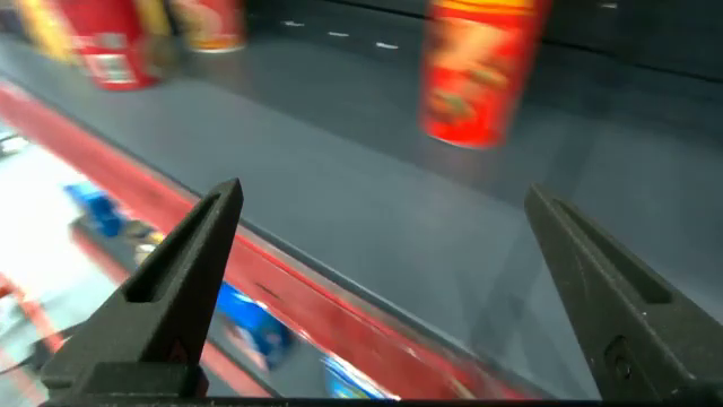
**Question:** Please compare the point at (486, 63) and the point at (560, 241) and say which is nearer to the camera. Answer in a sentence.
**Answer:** From the camera's viewpoint, the closer of the point at (486, 63) and the point at (560, 241) is the point at (560, 241).

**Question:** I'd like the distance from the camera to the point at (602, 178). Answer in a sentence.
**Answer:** The point at (602, 178) lies at roughly 31.4 centimetres from the camera.

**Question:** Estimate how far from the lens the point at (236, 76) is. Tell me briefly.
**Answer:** The point at (236, 76) sits 43.8 centimetres from the camera.

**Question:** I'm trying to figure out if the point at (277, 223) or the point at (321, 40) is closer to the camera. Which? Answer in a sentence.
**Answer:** Of the point at (277, 223) and the point at (321, 40), the shallower in depth is the point at (277, 223).

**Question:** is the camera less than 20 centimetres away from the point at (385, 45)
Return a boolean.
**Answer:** false

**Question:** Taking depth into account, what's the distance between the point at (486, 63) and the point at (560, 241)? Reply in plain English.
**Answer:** Straight-line distance, the point at (486, 63) to the point at (560, 241): 22.7 centimetres.

